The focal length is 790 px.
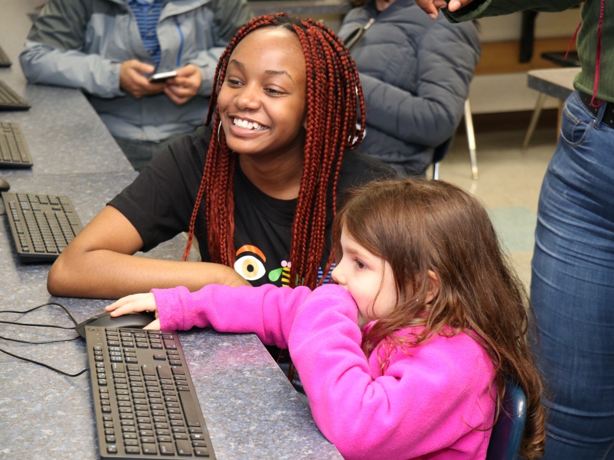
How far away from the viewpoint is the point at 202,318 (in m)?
1.24

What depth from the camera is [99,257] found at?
4.46 ft

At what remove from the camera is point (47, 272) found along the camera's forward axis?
56.3 inches

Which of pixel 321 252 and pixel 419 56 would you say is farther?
pixel 419 56

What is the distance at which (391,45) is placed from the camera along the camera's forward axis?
2374mm

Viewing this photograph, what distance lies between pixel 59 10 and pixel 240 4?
2.05 ft

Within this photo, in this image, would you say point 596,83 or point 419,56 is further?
point 419,56

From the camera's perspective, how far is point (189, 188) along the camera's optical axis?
61.4 inches

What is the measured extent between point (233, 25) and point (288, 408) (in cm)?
200

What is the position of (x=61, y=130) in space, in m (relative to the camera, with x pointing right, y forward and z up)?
(-0.72, 2.32, 0.29)

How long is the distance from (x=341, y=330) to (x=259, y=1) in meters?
3.74

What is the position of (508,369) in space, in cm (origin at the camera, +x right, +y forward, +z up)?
(27, 108, -19)

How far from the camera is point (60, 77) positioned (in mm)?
2728

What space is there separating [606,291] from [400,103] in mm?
1076

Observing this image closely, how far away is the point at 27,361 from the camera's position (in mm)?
1111

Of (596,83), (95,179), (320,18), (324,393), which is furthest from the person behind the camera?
(320,18)

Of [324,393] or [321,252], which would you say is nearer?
[324,393]

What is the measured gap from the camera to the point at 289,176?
5.11 ft

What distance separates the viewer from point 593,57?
1.31 m

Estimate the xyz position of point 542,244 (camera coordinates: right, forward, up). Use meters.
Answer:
(0.43, 1.44, -0.03)

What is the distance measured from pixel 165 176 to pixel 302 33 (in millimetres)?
382

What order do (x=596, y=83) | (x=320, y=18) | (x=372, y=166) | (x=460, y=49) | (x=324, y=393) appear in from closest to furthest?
1. (x=324, y=393)
2. (x=596, y=83)
3. (x=372, y=166)
4. (x=460, y=49)
5. (x=320, y=18)

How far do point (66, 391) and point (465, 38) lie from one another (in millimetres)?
1731
